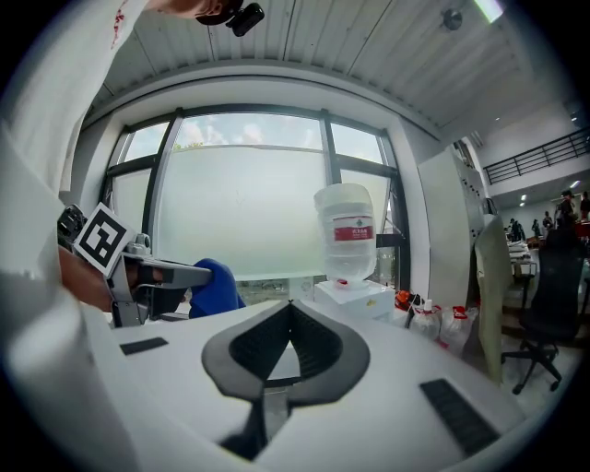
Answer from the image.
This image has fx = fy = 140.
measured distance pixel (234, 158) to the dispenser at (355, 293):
1363 mm
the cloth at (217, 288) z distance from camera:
183 mm
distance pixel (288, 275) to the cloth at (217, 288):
994 mm
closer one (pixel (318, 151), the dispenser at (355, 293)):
The dispenser at (355, 293)
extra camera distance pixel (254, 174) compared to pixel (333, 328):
1076 mm
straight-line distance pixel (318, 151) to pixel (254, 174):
679 mm
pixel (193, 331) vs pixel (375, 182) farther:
Pixel (375, 182)
